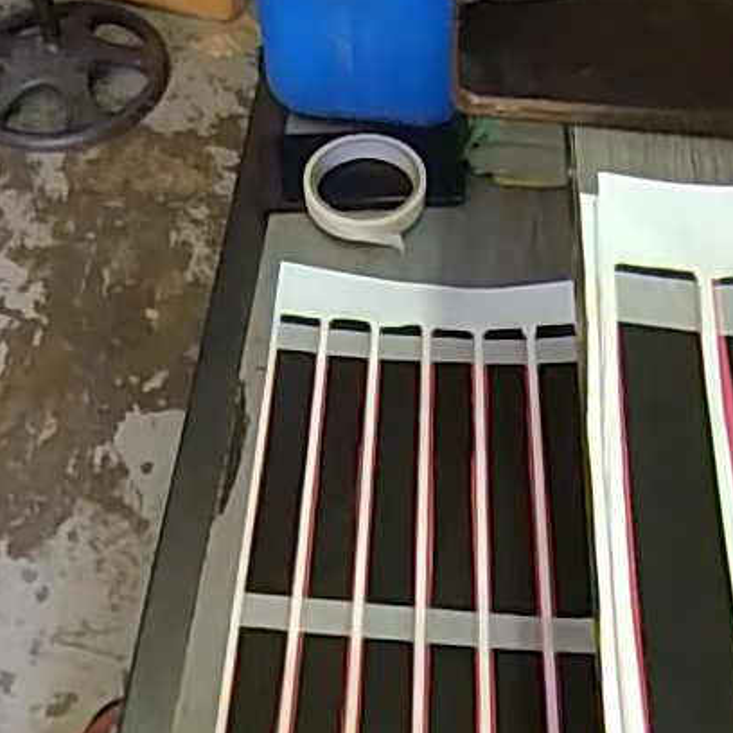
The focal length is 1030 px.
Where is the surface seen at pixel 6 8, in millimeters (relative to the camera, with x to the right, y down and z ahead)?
(-761, -753, 2064)

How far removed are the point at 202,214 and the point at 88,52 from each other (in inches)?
18.04

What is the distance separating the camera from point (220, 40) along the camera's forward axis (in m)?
2.055

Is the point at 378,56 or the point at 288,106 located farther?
the point at 288,106

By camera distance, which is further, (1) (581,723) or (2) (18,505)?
(2) (18,505)

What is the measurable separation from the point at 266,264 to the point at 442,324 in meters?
0.132

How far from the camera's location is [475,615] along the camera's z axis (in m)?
0.615

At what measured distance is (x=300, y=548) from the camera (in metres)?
0.633

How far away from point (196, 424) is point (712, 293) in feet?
1.394

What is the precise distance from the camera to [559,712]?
59.1 centimetres

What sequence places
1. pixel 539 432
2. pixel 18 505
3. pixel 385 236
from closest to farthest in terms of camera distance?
pixel 539 432
pixel 385 236
pixel 18 505

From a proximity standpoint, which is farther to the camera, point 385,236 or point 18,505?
point 18,505

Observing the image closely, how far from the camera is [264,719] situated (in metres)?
0.596

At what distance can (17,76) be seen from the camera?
1.969 m

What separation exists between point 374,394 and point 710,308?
372 mm

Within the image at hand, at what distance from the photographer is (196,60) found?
2.023 m

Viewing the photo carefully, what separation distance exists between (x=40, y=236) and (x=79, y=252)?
8.7 cm

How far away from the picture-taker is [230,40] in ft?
6.727

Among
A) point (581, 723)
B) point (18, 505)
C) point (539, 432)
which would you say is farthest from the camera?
point (18, 505)

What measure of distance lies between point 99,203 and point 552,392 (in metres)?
1.353

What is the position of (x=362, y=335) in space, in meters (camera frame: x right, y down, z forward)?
(-0.003, -0.024, 0.712)

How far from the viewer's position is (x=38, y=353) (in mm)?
1660

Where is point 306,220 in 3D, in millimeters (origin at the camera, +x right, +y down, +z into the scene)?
(-45, -112, 768)
